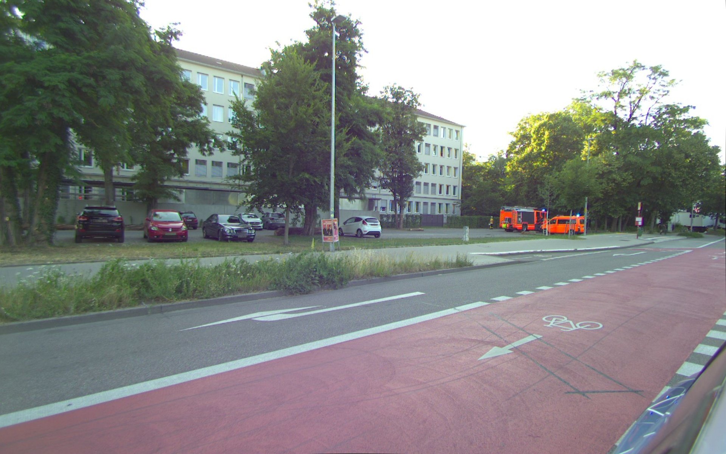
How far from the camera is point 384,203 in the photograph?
192 ft

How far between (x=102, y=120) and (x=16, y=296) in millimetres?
8882

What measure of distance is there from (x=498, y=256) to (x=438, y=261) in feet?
15.1

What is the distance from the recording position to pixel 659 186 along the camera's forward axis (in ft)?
156

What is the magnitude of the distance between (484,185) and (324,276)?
56602 mm

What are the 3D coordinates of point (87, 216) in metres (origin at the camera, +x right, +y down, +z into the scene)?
(-11.69, -0.24, 16.22)

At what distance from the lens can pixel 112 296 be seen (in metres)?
6.30

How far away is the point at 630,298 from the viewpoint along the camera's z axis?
7.44 meters

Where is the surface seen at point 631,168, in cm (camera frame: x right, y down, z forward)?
(3270, -621, 4493)

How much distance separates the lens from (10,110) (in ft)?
33.6

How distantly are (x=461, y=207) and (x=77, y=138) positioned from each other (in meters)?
55.8

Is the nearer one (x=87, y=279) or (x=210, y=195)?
(x=87, y=279)

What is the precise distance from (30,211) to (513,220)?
151 feet

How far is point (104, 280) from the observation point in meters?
6.64

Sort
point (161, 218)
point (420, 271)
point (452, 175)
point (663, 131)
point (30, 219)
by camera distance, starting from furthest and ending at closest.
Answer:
point (452, 175)
point (663, 131)
point (161, 218)
point (30, 219)
point (420, 271)

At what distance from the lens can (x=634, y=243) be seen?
25629 millimetres

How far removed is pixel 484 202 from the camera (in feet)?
209

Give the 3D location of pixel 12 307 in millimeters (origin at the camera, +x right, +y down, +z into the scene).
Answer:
(-5100, 1197, 5537)

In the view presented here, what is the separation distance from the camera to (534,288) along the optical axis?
28.3 ft

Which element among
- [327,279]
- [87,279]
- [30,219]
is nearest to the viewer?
[87,279]

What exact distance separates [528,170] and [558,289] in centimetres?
6268

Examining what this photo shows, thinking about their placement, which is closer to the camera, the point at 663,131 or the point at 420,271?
the point at 420,271

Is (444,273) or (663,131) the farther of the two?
(663,131)
